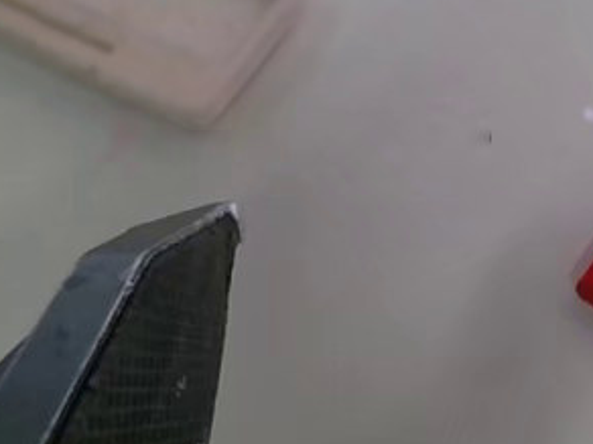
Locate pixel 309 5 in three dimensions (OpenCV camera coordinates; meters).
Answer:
(0.004, -0.063, 0.231)

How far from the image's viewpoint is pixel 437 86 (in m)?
0.218

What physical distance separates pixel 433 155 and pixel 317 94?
0.035 metres

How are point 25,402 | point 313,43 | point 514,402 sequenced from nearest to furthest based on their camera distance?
point 25,402 → point 514,402 → point 313,43

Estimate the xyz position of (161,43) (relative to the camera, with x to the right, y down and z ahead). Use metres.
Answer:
(-0.036, -0.048, 0.221)

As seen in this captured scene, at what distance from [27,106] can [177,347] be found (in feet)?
0.474

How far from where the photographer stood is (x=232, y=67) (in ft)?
0.715

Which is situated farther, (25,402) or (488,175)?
(488,175)

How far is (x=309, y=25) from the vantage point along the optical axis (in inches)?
8.95

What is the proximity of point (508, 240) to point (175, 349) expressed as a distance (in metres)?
0.131

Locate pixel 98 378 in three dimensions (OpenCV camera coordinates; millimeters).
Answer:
(-15, 12, 67)

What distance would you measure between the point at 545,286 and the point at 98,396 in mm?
144

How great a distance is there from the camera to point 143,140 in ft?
0.674

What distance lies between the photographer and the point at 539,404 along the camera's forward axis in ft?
0.575

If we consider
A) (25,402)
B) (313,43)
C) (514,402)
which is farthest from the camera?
(313,43)

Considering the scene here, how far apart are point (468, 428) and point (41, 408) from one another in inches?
4.92

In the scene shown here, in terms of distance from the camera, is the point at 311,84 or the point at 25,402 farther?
the point at 311,84

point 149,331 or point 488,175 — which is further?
point 488,175

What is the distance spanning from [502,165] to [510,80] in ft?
0.098

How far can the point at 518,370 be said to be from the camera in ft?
0.588

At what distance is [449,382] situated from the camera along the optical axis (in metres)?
0.177

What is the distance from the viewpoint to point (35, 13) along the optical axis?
0.733 feet

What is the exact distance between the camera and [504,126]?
0.697ft
